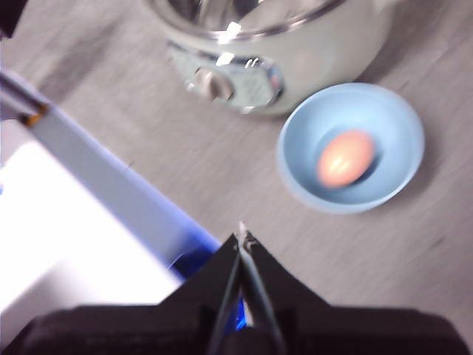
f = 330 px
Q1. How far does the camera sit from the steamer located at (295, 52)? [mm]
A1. 278 mm

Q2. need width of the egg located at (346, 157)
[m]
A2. 0.043 m

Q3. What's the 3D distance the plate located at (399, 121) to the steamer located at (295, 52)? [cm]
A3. 11.5 cm

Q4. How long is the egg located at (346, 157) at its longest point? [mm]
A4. 63 mm

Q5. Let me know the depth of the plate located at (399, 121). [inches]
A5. 12.0 in

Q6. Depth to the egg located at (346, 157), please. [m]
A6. 0.314 m

